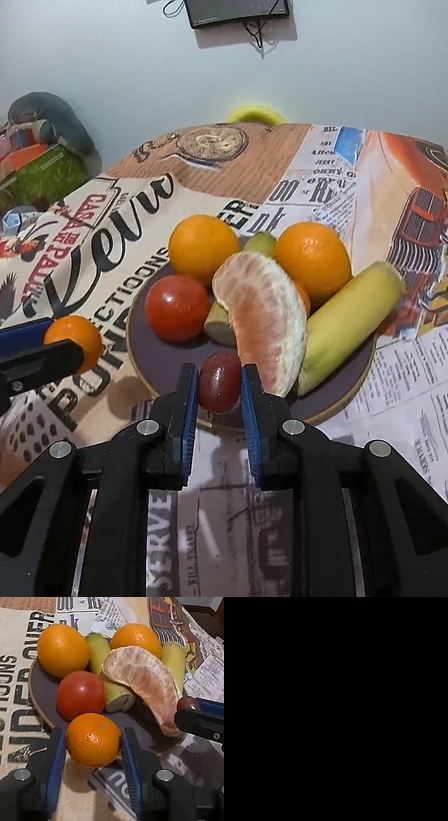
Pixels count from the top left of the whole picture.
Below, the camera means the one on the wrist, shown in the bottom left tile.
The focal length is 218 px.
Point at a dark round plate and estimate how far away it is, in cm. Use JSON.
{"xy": [43, 691], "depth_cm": 21.9}
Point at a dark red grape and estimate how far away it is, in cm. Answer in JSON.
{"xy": [187, 703], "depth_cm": 16.1}
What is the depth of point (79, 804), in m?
0.162
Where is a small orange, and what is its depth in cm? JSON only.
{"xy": [93, 739], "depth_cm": 11.2}
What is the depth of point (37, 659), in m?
0.245
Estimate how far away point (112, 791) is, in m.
0.175
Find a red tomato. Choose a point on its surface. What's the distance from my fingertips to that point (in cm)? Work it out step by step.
Where the fingertips would meet: pixel (94, 735), depth ≈ 13.1 cm
Red tomato: pixel (81, 695), depth ≈ 19.1 cm
Ahead = object depth - fingertip depth = 19.1 - 13.1 = 6.0 cm
Right of the fingertips ≈ -1.2 cm
Down from the fingertips ≈ -2.0 cm
Straight-line distance = √(ahead² + right² + down²) = √(6.0² + (-1.2)² + (-2.0)²) = 6.4 cm
